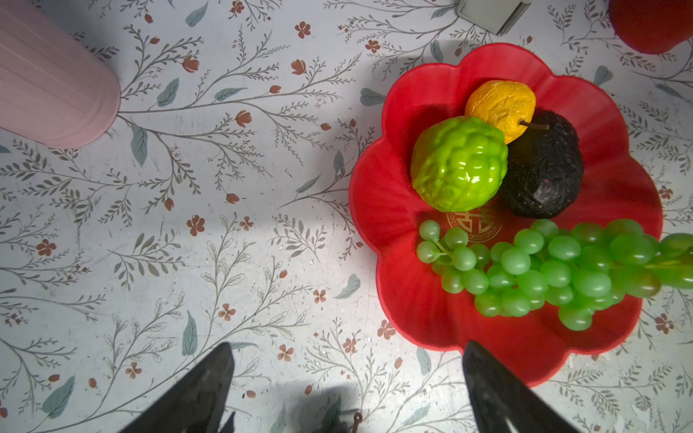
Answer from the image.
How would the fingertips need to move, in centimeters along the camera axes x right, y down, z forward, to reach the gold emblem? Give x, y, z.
12.6, -4.3, 14.4
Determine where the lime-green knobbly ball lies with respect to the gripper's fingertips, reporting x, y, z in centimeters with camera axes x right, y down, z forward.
8.1, -8.6, 8.0
